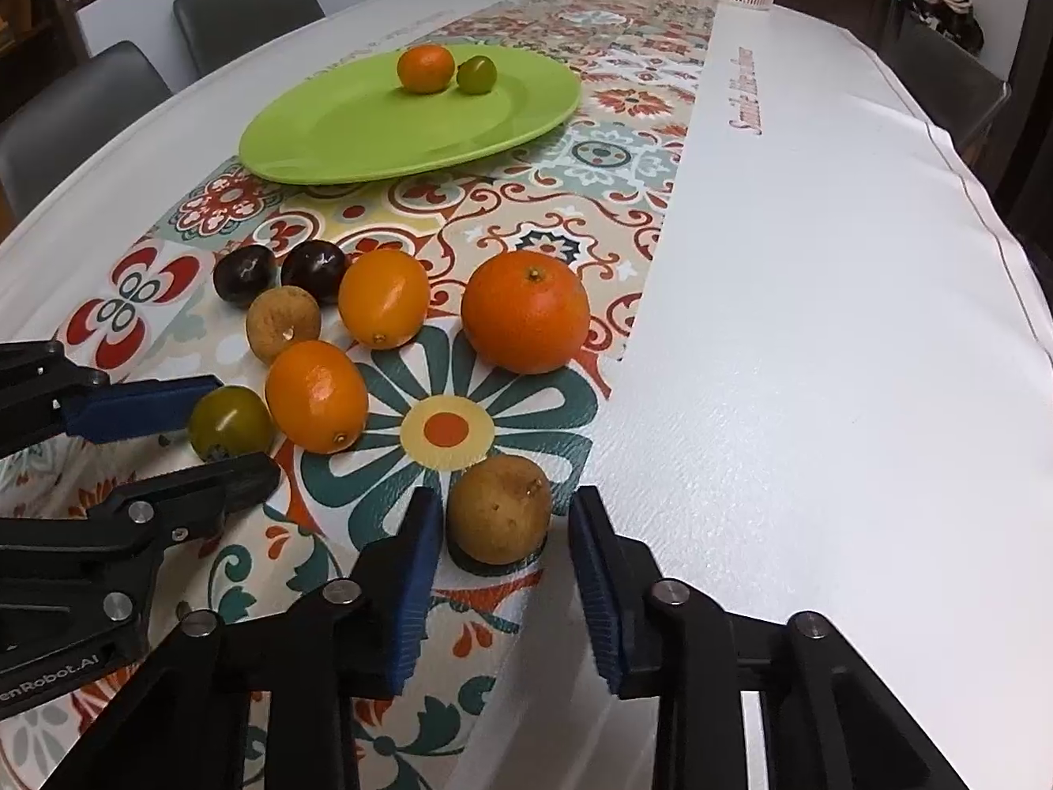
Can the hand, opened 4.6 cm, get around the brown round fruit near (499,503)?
yes
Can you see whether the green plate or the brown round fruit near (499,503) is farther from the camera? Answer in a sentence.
Between the green plate and the brown round fruit near (499,503), the object deeper in the scene is the green plate.
